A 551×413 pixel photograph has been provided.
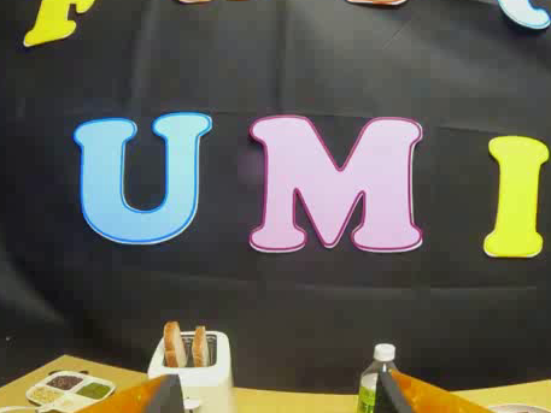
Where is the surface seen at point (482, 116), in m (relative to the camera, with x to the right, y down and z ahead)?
(0.453, -0.233, 0.764)

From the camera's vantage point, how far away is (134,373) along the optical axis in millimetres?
754

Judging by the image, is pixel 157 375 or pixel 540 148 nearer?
pixel 157 375

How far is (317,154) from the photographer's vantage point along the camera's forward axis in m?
0.769

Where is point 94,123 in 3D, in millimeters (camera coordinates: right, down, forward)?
(-397, -211, 786)

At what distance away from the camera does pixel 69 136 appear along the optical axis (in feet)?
2.605

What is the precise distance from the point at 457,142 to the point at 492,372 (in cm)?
61.6

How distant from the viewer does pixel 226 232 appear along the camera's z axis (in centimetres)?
77.2

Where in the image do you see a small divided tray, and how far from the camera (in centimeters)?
[69, 389], 60.6 centimeters

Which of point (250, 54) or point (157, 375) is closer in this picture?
point (157, 375)

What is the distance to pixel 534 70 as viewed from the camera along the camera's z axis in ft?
2.487

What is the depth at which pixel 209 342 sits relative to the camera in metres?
0.618

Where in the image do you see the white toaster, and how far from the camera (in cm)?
[197,384], 47.2 cm

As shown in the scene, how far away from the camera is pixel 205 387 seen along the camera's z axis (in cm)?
47.1

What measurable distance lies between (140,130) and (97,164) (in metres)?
0.126

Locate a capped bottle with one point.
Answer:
(370, 399)

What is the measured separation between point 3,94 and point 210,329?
2.803ft

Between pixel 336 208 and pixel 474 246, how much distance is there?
314 mm

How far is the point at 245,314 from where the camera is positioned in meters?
0.768
